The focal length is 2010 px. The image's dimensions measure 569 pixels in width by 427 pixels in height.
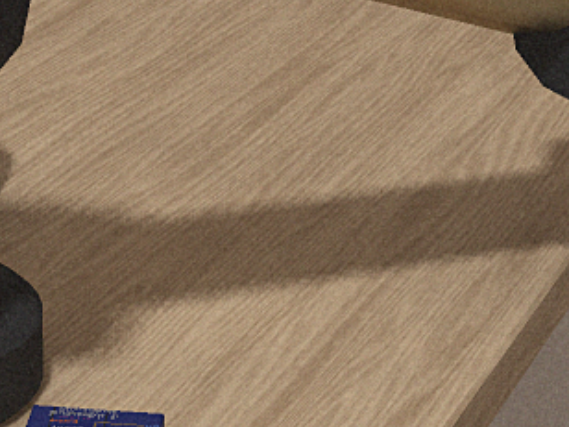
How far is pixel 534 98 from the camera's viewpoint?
3.636 feet

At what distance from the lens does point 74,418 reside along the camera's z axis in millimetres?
683

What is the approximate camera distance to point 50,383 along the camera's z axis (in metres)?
0.787

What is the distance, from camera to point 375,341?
833mm
